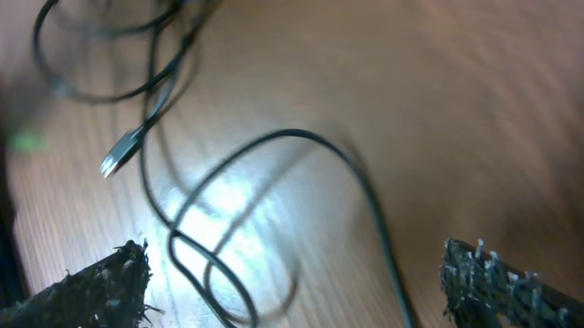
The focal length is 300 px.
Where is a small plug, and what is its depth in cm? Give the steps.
Pixel: (129, 145)
Edges: (102, 174), (140, 132)
Size in the image = sqrt((140 - 102)^2 + (174 - 132)^2) = 57 px
Real size ≈ 5.0 cm
Distance = focal length * real size / size in the image = 300 * 5.0 / 57 = 26.3 cm
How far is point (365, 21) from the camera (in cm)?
20.9
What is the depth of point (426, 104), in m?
0.193
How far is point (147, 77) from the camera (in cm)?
25.0
